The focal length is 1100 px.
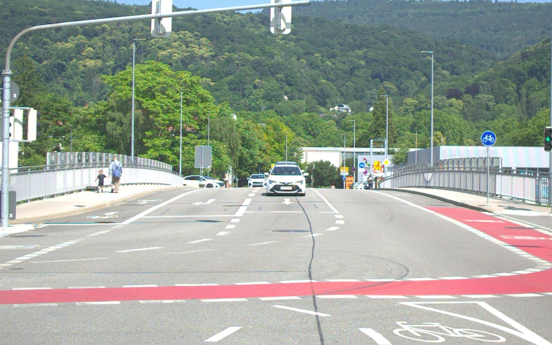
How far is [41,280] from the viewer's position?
1529 cm

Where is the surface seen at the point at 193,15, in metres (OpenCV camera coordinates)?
(-2.12, -4.03, 28.47)

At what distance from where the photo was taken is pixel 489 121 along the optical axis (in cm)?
4392

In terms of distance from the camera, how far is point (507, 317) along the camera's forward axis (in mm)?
12008

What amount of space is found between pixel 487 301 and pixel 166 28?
1718 cm

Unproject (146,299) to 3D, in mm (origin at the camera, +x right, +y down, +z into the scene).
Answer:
(-1514, 1479, 12909)

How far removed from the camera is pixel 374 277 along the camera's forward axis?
52.4 feet

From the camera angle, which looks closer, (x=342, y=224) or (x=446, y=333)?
(x=446, y=333)

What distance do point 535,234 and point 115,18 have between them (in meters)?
12.1

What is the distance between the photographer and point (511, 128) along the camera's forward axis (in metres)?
43.8

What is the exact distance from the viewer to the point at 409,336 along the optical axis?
33.8 ft

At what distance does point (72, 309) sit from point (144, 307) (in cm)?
79

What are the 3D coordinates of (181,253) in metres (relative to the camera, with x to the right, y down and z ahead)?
(-1.71, 1.46, 20.08)

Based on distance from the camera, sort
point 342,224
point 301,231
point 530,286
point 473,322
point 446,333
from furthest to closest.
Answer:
point 342,224 → point 301,231 → point 530,286 → point 473,322 → point 446,333

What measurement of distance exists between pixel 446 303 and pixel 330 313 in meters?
1.86

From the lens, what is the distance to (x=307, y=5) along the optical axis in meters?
28.2

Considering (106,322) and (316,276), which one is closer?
(106,322)

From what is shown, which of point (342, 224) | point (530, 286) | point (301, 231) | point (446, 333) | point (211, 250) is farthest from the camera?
point (342, 224)

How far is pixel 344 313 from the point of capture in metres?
11.8

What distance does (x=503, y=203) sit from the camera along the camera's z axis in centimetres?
4367

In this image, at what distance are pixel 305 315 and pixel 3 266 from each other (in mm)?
7311

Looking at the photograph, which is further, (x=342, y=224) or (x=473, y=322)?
(x=342, y=224)

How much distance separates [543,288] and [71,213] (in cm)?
2302
